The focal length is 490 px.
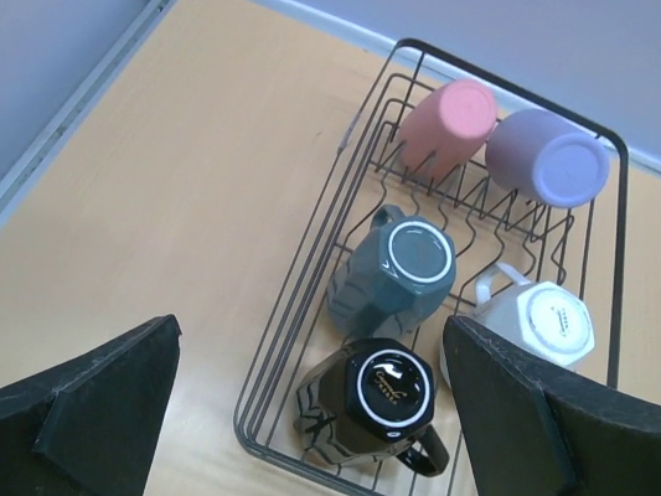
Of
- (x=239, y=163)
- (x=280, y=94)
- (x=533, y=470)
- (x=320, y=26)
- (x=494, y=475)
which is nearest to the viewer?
(x=533, y=470)

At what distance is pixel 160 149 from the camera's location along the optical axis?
1.587ft

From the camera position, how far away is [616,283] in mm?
434

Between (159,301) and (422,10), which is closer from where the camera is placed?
(159,301)

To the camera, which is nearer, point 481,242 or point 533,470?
point 533,470

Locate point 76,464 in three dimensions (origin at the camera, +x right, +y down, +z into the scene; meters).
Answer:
(-0.048, 0.041, 0.088)

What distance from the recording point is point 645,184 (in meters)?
0.623

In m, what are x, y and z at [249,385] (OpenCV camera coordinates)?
(-0.067, 0.114, 0.398)

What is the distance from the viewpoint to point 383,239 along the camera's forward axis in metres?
0.331

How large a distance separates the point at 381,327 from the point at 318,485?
0.136 m

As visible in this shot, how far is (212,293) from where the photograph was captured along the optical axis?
1.402ft

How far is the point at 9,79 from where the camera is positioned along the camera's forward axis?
17.00 inches

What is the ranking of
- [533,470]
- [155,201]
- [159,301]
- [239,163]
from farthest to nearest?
[239,163] → [155,201] → [159,301] → [533,470]

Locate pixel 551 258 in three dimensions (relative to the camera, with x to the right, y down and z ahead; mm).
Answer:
(240, 12, 524)

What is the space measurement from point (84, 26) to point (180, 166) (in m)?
0.184

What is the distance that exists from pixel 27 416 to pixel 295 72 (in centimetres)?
54.7

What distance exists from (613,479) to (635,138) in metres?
0.705

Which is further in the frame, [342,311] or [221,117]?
[221,117]

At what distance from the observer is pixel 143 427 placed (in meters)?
0.120

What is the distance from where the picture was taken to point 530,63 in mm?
602

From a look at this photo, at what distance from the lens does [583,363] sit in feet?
1.558

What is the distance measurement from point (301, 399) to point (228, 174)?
0.800 feet

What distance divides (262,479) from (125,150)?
328 mm
